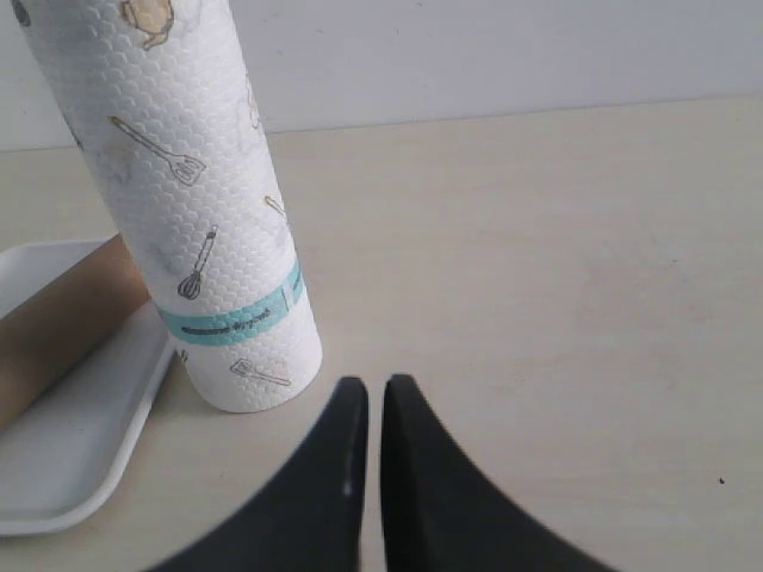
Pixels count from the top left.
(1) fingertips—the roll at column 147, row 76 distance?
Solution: 0.171 metres
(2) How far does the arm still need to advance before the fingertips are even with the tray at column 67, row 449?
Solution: 0.178 metres
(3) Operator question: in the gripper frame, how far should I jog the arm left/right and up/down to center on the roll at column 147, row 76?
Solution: left: 0.087 metres and up: 0.059 metres
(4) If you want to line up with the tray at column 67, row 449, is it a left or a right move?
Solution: left
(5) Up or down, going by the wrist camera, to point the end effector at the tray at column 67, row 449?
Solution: down
